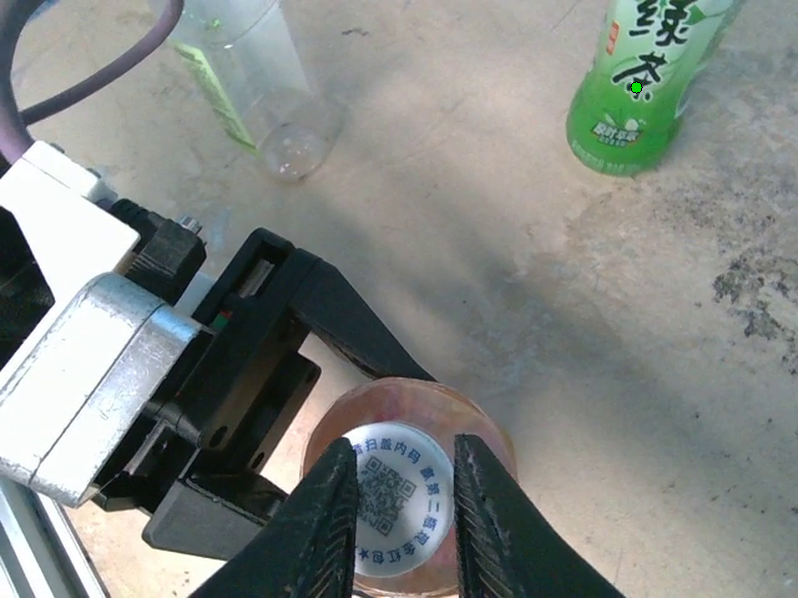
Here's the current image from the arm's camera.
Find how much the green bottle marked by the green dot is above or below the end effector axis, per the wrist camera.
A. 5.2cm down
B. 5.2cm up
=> B
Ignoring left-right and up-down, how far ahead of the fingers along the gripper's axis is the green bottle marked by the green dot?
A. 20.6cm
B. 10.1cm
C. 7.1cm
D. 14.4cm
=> A
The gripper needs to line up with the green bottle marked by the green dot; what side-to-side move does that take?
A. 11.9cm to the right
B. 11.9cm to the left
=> A
